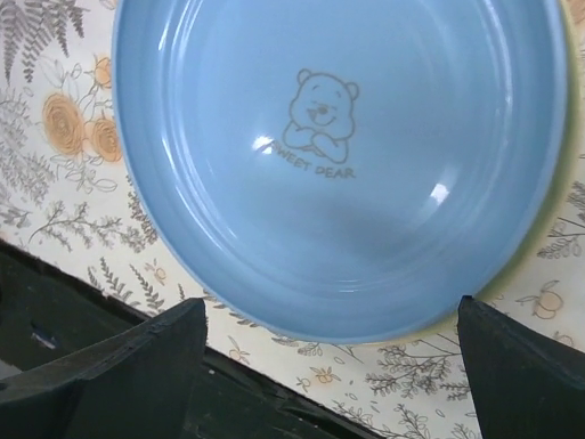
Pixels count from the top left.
* **the blue plate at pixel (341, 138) approach depth from the jaw tips:** 8.2 cm
* **the blue plate horizontal offset from tool tip:** 0.4 cm right
